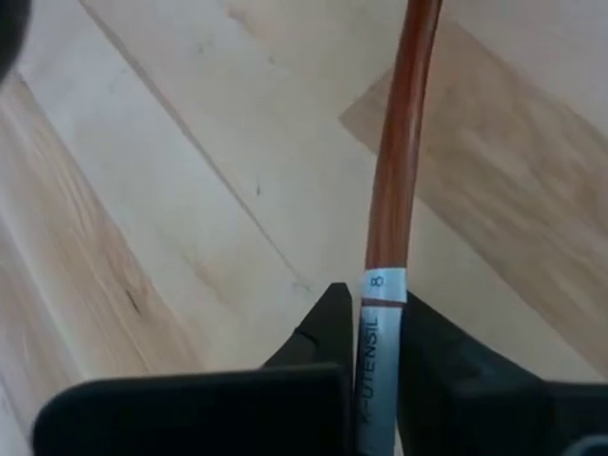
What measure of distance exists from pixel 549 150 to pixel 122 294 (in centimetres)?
15.3

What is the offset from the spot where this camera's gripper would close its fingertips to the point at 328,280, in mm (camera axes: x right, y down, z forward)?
(-12, -4, 19)

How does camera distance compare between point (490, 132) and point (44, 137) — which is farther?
point (44, 137)

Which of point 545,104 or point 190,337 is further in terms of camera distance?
point 190,337

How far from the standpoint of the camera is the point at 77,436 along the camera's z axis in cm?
3.7

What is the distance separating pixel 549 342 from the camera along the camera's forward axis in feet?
0.326

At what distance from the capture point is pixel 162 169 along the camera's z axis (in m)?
0.165

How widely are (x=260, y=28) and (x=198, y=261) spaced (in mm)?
91

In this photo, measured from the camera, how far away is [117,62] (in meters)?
0.188

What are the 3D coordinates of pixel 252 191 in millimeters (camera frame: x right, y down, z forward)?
(-17, -13, 145)

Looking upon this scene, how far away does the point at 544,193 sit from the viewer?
0.107 metres

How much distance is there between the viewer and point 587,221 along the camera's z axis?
101 millimetres

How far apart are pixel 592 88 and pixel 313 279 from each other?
9.7cm

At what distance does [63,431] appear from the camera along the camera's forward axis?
0.037 metres

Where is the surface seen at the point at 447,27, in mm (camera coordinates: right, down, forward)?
(46, -64, 128)

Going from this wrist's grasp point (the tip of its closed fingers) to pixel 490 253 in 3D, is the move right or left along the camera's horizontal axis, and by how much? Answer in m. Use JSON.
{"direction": "right", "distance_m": 0.032}

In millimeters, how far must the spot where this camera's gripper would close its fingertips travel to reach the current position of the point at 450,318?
22

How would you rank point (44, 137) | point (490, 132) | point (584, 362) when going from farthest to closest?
point (44, 137), point (490, 132), point (584, 362)

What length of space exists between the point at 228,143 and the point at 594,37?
0.121m

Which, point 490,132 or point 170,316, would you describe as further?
point 170,316

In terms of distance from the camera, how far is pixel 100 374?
0.514ft

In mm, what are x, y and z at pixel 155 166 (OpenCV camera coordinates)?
(-58, -24, 166)

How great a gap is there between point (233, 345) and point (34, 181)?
0.128m

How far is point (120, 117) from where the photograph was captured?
18.0cm

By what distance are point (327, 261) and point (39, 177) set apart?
14.5 cm

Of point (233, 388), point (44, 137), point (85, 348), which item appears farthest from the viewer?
point (44, 137)

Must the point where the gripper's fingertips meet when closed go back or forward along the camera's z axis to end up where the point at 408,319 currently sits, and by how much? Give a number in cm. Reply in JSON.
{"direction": "back", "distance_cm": 2.8}
